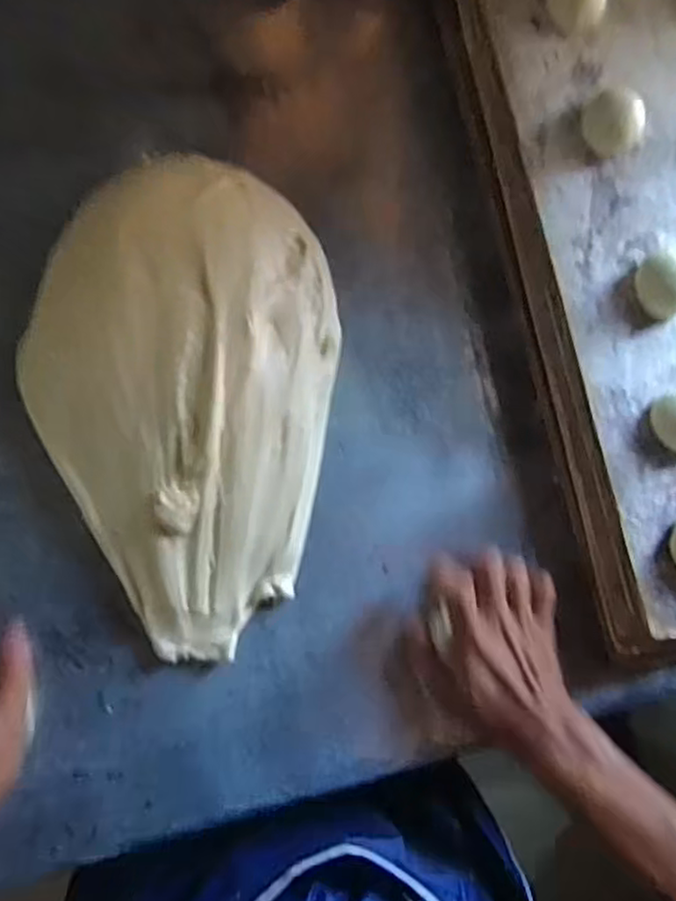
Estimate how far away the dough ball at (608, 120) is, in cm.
48.5
